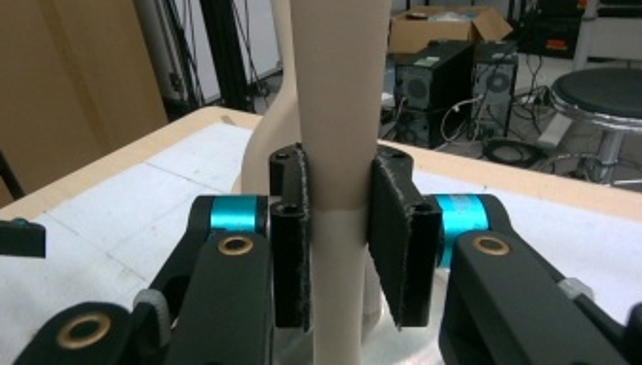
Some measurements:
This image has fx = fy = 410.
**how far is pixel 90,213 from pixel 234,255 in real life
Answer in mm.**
Straight line: 443 mm.

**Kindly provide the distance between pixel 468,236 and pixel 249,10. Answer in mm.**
That's roughly 2561 mm.

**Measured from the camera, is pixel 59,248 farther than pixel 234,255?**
yes

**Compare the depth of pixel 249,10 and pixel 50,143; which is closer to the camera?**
I'd say pixel 50,143.

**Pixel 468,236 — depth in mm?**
Close to 72 mm.

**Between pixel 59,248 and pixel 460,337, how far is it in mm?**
It's about 424 mm.

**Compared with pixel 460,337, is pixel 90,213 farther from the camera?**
yes

